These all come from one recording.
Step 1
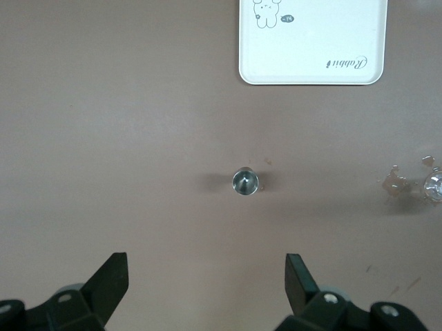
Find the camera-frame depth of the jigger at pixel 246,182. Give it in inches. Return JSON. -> {"result_in": 20.1}
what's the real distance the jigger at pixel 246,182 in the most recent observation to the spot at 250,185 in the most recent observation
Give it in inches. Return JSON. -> {"result_in": 0.4}
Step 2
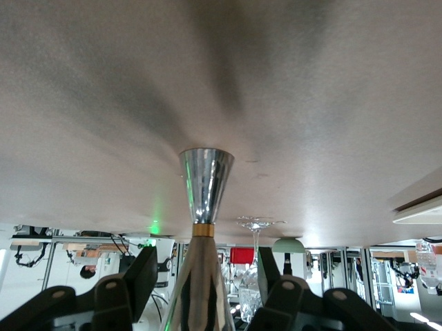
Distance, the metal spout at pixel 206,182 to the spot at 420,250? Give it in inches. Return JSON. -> {"result_in": 61.4}
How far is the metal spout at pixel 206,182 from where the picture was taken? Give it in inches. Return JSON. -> {"result_in": 7.1}
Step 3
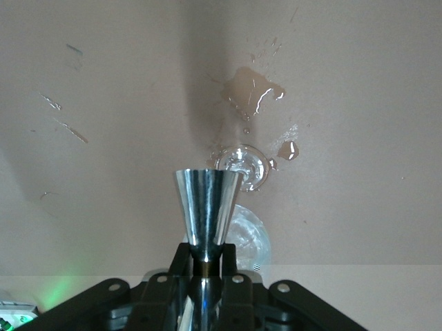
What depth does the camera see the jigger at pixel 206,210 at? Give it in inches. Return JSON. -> {"result_in": 5.4}
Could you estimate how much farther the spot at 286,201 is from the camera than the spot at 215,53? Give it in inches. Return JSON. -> {"result_in": 3.2}
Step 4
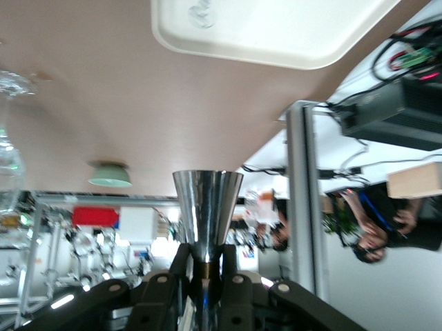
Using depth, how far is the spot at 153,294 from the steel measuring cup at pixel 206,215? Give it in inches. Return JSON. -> {"result_in": 1.8}
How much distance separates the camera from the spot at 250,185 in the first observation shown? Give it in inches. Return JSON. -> {"result_in": 20.0}
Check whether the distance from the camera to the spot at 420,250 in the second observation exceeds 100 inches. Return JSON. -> {"result": false}
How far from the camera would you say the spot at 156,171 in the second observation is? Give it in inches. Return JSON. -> {"result_in": 9.3}
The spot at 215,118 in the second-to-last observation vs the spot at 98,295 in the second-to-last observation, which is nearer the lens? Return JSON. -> {"result": "spot at 98,295 in the second-to-last observation"}
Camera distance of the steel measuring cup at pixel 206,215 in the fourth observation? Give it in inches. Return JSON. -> {"result_in": 5.4}
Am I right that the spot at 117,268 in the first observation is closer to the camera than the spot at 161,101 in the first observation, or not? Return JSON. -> {"result": true}
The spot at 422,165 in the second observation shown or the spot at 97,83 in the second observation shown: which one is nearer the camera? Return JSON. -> {"result": "spot at 97,83 in the second observation shown"}
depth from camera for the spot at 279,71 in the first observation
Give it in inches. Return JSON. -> {"result_in": 22.9}
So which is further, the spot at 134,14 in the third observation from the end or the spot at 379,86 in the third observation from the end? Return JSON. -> {"result": "spot at 379,86 in the third observation from the end"}
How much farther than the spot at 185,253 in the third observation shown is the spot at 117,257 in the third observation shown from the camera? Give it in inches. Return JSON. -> {"result_in": 13.7}
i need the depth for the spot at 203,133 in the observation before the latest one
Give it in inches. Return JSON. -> {"result_in": 13.2}
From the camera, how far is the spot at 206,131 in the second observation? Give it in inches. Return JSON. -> {"result_in": 6.1}
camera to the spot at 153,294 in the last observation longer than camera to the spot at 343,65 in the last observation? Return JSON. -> {"result": false}
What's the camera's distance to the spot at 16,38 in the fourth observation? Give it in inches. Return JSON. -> {"result_in": 12.3}
